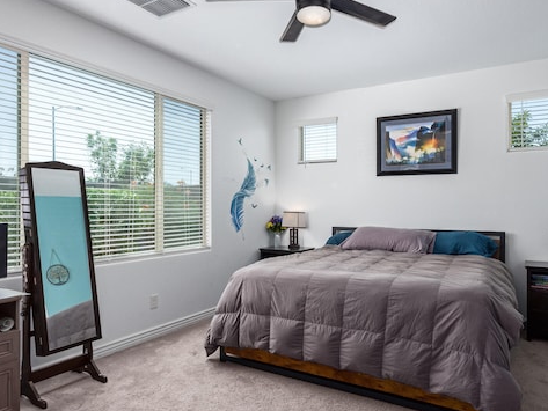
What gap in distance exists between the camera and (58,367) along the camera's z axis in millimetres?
2806

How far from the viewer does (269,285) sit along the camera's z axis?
2778mm

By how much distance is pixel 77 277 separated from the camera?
114 inches

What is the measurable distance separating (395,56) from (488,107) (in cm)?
122

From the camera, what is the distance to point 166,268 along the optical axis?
3.85 metres

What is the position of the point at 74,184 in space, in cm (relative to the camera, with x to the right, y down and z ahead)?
(-146, -15, 299)

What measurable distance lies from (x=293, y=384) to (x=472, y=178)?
2959mm

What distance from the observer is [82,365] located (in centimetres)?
290

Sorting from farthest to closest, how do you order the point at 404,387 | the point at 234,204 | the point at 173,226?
the point at 234,204, the point at 173,226, the point at 404,387

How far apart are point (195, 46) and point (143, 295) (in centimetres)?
237

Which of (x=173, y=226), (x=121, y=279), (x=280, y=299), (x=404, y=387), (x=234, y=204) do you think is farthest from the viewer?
(x=234, y=204)

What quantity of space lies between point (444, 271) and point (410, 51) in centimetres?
219

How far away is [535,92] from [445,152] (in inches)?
41.6

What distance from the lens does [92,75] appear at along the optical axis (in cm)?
334

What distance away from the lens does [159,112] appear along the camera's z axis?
3893 mm

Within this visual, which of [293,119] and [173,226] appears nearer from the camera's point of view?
[173,226]

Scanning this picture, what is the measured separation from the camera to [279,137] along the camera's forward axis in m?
5.54

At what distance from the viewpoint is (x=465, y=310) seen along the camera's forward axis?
6.69 feet

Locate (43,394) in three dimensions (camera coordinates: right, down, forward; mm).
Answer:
(-1483, 1226, 2636)

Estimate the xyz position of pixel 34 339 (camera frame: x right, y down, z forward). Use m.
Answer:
(-1.66, 0.94, 2.84)

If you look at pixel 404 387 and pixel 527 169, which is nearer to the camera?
pixel 404 387

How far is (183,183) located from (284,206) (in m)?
1.72
